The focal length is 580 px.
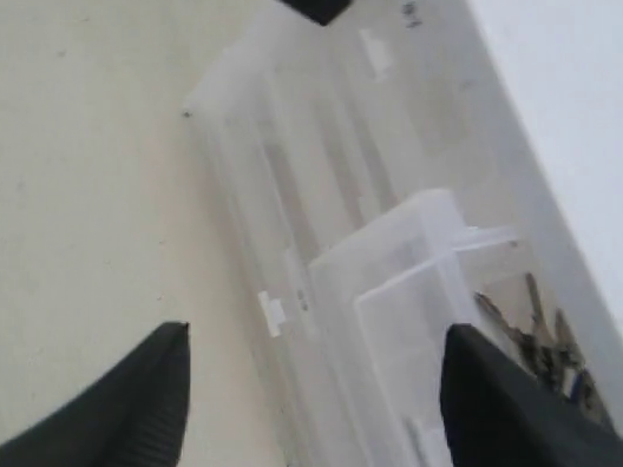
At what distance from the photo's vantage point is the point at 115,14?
0.442 meters

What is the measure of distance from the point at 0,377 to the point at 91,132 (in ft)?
0.537

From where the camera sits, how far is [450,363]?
11.3 cm

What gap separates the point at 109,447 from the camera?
0.247 feet

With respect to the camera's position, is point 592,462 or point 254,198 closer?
point 592,462

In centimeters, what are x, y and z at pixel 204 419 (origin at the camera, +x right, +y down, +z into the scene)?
(-6.4, 11.1, 35.7)

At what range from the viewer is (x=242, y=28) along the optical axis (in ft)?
1.675

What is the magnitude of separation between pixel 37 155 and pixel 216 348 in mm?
164

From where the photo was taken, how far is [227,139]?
44.9 centimetres

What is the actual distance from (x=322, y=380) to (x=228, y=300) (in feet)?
0.285

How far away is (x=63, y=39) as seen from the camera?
410 millimetres

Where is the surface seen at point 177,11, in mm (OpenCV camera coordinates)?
(-110, -183, 475)

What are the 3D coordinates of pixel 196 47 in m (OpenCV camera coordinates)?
(-0.093, -0.151, 0.471)

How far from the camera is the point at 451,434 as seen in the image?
0.113m

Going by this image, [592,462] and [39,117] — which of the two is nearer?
[592,462]

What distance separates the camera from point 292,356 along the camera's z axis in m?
0.405

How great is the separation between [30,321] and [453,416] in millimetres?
281

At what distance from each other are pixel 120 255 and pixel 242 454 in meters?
0.143

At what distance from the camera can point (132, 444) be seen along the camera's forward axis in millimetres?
85

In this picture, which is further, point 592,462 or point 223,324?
point 223,324

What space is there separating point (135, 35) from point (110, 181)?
130 mm
